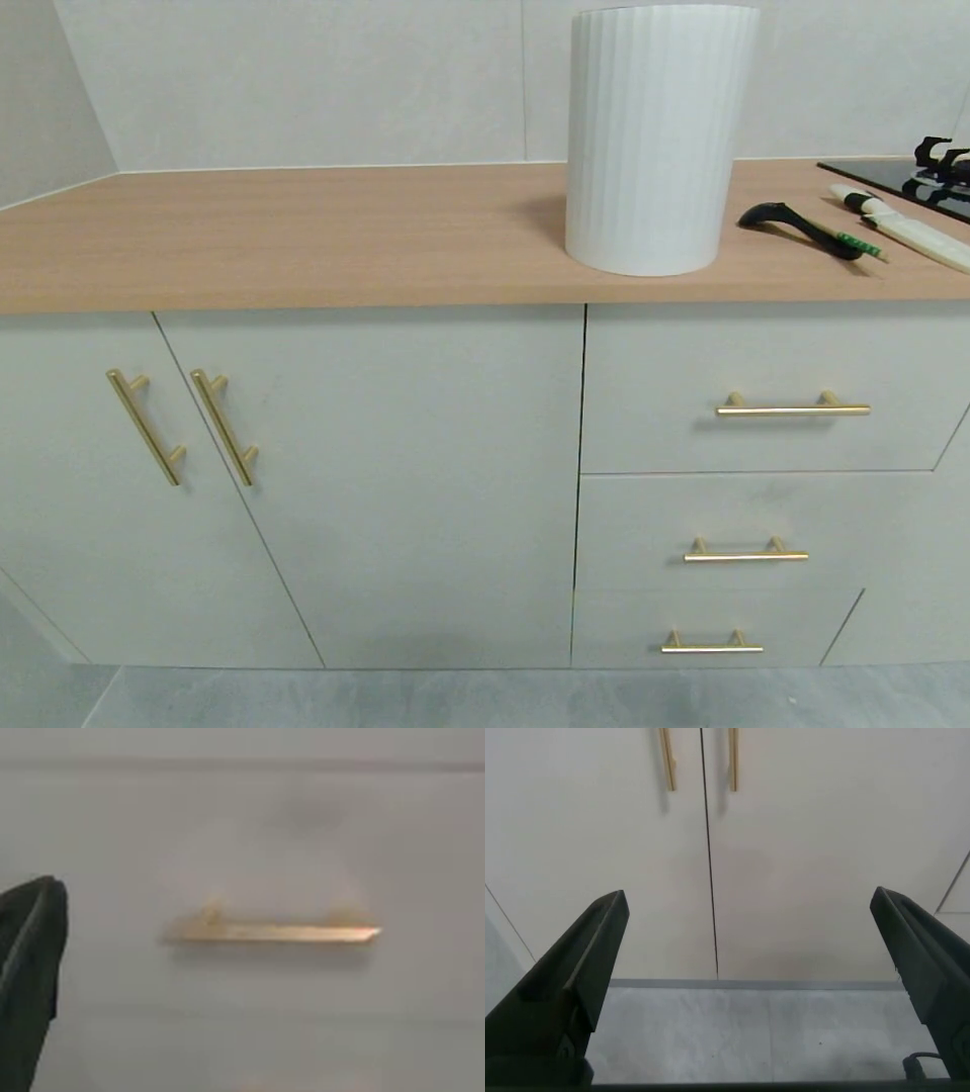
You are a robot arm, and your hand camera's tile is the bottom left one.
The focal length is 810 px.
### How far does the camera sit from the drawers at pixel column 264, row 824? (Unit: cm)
53.7 cm.

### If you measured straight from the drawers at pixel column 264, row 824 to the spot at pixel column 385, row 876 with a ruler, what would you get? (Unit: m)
0.090 m.

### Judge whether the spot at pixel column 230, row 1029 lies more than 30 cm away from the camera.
Yes.

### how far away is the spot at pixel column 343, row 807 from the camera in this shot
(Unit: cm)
51.5 cm.

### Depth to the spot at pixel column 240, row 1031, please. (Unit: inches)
27.3 in.

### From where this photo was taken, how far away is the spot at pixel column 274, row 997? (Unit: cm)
65.4 cm.

